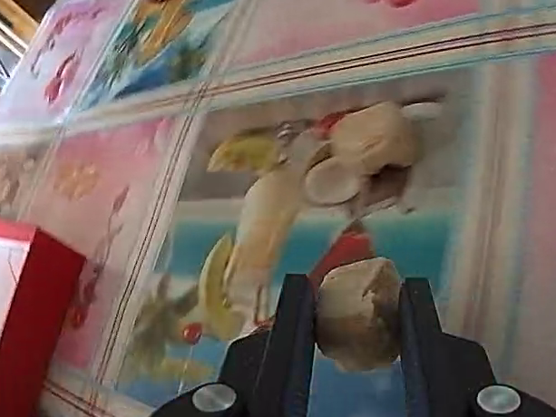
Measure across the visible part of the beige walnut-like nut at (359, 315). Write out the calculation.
Actual span ≈ 2.4 cm
Endpoints: (359, 261), (359, 371)
Apparent span = 371 - 261 = 110 px
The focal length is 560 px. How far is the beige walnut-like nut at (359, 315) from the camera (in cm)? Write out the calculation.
Depth = focal length · actual span / apparent span = 560 · 2.4 / 110 = 12.2 cm
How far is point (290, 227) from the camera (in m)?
0.185
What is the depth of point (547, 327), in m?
0.124
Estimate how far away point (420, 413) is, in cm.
7.9
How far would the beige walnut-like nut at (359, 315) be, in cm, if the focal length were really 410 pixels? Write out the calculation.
Depth = focal length · actual span / apparent span = 410 · 2.4 / 110 = 8.9 cm
